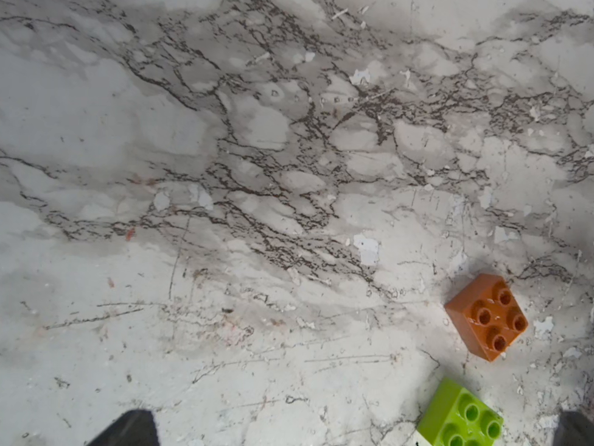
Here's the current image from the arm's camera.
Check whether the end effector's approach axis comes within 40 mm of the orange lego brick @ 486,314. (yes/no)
No.

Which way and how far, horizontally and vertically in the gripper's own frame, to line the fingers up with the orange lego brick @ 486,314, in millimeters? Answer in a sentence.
Shift 73 mm to the right and 63 mm down.

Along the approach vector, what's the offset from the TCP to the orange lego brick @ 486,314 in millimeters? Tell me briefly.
Close to 105 mm.

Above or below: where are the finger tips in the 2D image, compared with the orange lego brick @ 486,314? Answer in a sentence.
The finger tips appear below the orange lego brick @ 486,314 in the 2D image.

